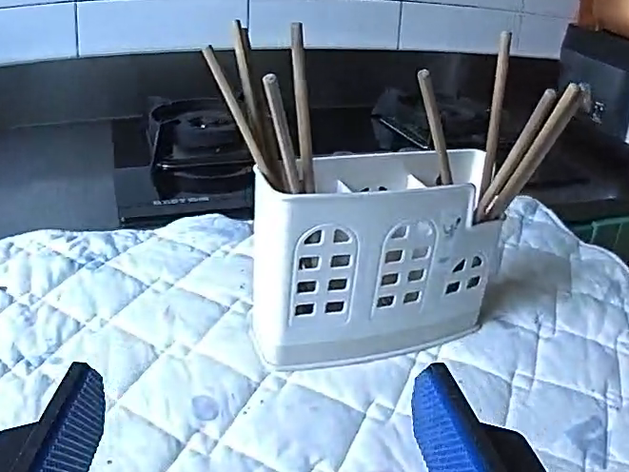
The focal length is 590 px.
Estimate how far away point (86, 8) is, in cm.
100.7
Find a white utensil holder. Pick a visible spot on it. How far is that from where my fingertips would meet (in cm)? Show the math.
Where the fingertips would meet: pixel (257, 376), depth ≈ 13.1 cm
White utensil holder: pixel (375, 263), depth ≈ 40.2 cm
Ahead = object depth − fingertip depth = 40.2 − 13.1 = 27.1 cm
Right of the fingertips ≈ 8.1 cm
Down from the fingertips ≈ -0.7 cm
Straight-line distance = √(ahead² + right² + down²) = √(27.1² + 8.1² + (-0.7)²) = 28.3 cm
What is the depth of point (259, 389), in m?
0.410
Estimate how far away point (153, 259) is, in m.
0.569
